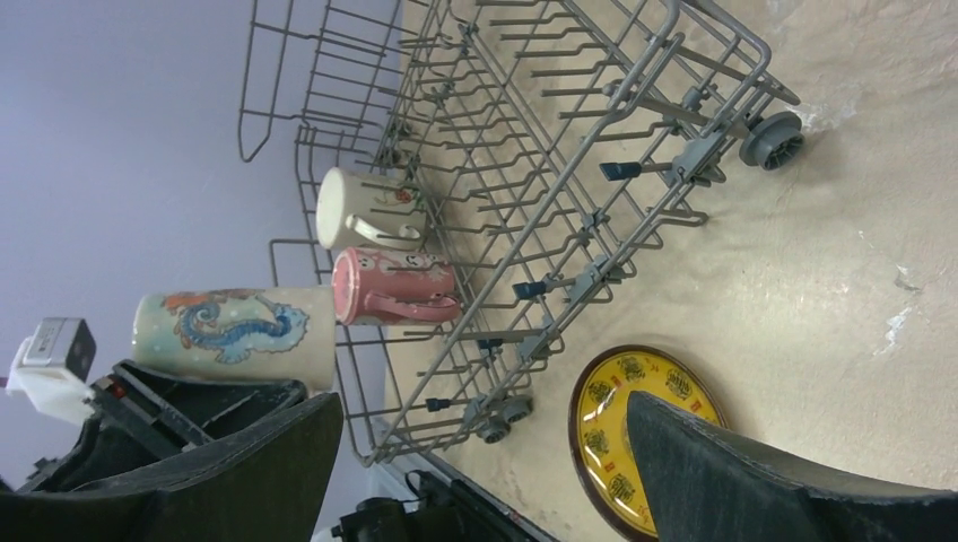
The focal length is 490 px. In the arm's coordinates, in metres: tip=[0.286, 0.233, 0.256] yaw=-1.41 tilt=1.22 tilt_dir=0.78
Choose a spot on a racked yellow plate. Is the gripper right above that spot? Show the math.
Racked yellow plate: at (627, 369)
Spot straight below the gripper: (838, 370)
Gap right in the picture ≈ -0.148 m
Gap up in the picture ≈ -0.004 m
Picture right, in the arm's axes = (cos(yaw), sin(yaw)) = (cos(-1.41), sin(-1.41)) = (0.160, -0.987)
Picture up, in the arm's axes = (-sin(yaw), cos(yaw)) = (0.987, 0.160)
Move = gap right · picture right + gap up · picture up = -0.148 · (0.160, -0.987) + (-0.004) · (0.987, 0.160) = (-0.028, 0.145) m
Target = tip + move = (0.286, 0.233) + (-0.028, 0.145) = (0.258, 0.378) m
Length of the move = √((-0.028)² + 0.145²) = 0.148 m
Lined up (within 0.02 m)? 0.148 ≥ 0.02, so no
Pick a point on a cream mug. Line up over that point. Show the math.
Cream mug: at (217, 333)
Spot straight below the gripper: (838, 370)
Gap right in the picture ≈ -0.291 m
Gap up in the picture ≈ 0.025 m
Picture right, in the arm's axes = (cos(yaw), sin(yaw)) = (cos(-1.41), sin(-1.41)) = (0.160, -0.987)
Picture up, in the arm's axes = (-sin(yaw), cos(yaw)) = (0.987, 0.160)
Move = gap right · picture right + gap up · picture up = -0.291 · (0.160, -0.987) + 0.025 · (0.987, 0.160) = (-0.022, 0.291) m
Target = tip + move = (0.286, 0.233) + (-0.022, 0.291) = (0.264, 0.524) m
Length of the move = √((-0.022)² + 0.291²) = 0.292 m
Lined up to begin with (within 0.02 m)? 0.292 ≥ 0.02, so no
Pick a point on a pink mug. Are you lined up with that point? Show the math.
Pink mug: at (393, 287)
Spot straight below the gripper: (838, 370)
Gap right in the picture ≈ -0.373 m
Gap up in the picture ≈ 0.079 m
Picture right, in the arm's axes = (cos(yaw), sin(yaw)) = (cos(-1.41), sin(-1.41)) = (0.160, -0.987)
Picture up, in the arm's axes = (-sin(yaw), cos(yaw)) = (0.987, 0.160)
Move = gap right · picture right + gap up · picture up = -0.373 · (0.160, -0.987) + 0.079 · (0.987, 0.160) = (0.018, 0.381) m
Target = tip + move = (0.286, 0.233) + (0.018, 0.381) = (0.304, 0.614) m
Length of the move = √(0.018² + 0.381²) = 0.381 m
Lined up (within 0.02 m)? 0.381 ≥ 0.02, so no
